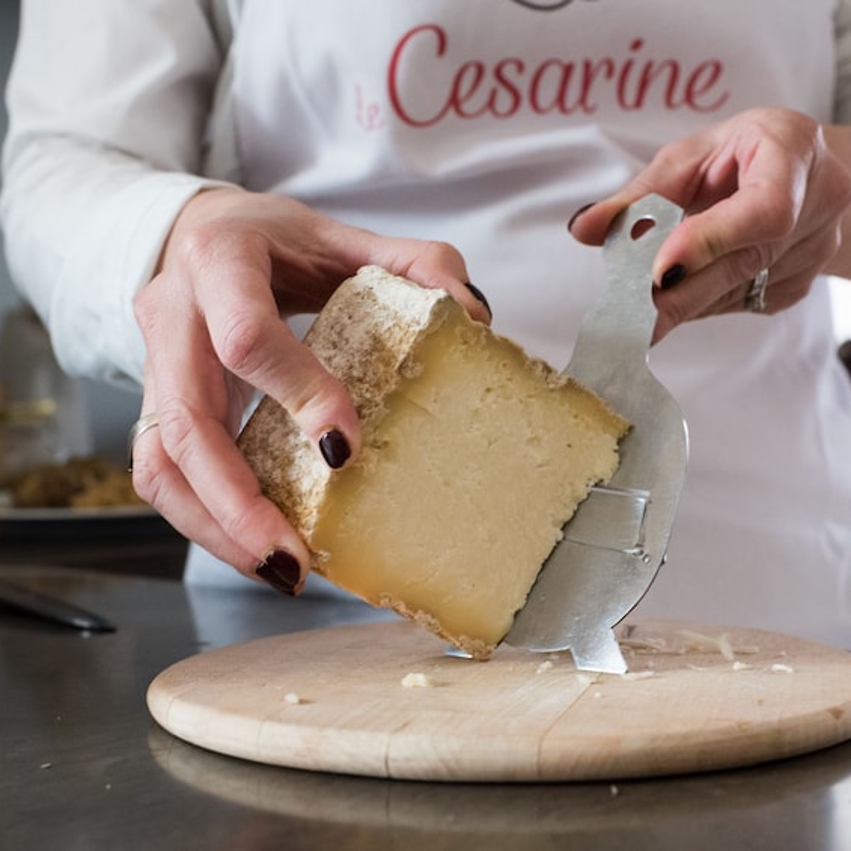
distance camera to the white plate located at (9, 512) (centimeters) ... 150.5
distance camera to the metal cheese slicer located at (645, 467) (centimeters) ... 93.3
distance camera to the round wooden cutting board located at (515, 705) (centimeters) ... 82.9
